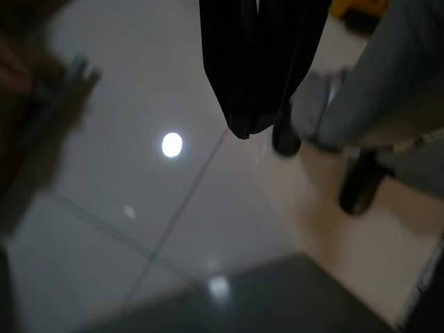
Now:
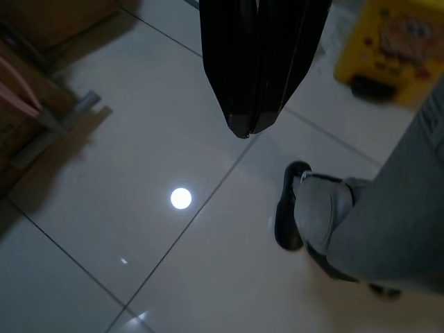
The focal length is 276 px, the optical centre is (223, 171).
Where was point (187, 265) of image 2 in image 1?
[203, 213]
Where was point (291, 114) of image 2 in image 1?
hidden
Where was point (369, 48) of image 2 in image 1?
out of view
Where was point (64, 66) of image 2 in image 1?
[39, 28]
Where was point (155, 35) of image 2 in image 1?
out of view
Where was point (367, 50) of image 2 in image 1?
out of view
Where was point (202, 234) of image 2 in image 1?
[213, 184]
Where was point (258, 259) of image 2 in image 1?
[266, 200]
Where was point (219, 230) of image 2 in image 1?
[228, 179]
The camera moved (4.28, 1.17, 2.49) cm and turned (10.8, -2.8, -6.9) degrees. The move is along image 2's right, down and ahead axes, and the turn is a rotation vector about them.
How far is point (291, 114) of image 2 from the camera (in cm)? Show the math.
Same point in image 1: hidden, so can't triangulate
Depth ≈ 68.9 cm
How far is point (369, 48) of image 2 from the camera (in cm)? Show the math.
Same point in image 1: out of view, so can't triangulate
Depth ≈ 59.1 cm
